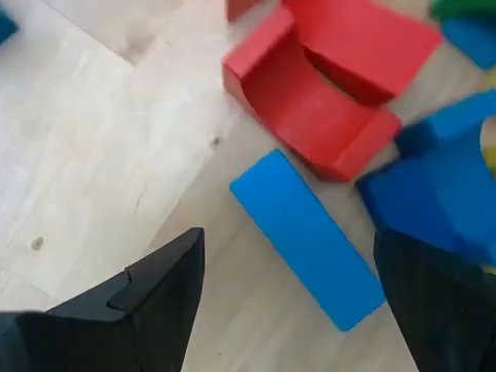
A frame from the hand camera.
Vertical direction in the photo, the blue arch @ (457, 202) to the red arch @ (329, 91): up.
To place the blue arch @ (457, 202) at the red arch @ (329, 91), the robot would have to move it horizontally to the left in the image.
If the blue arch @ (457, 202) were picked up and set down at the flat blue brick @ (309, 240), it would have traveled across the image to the left.
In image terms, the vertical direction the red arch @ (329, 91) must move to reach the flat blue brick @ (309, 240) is down.
